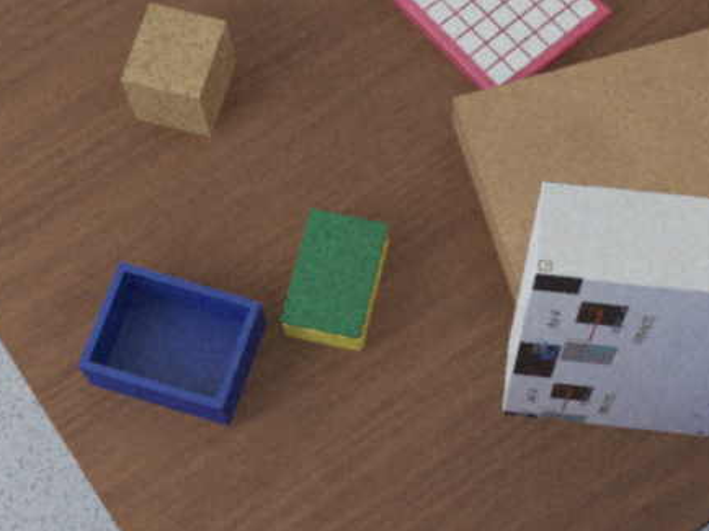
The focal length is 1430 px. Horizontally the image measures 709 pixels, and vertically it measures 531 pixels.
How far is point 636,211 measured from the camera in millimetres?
813

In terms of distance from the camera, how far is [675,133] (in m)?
1.126

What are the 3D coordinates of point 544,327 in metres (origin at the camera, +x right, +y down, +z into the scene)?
(0.119, 0.039, 0.888)

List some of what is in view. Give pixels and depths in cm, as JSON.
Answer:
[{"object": "box", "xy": [178, 69], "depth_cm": 113.3}, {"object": "bin", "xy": [173, 343], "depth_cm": 112.3}]

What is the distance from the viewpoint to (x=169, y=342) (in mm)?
1123

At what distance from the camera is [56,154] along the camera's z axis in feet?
3.896

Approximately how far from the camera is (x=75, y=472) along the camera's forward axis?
1.953m

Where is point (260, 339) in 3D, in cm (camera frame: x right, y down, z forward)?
(-7.3, 5.8, 112.1)

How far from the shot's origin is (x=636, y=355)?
36.12 inches

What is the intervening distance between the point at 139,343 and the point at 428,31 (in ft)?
1.163

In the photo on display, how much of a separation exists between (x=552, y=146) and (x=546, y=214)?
1.053ft

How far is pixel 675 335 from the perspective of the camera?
34.31 inches

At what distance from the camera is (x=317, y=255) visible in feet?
3.634
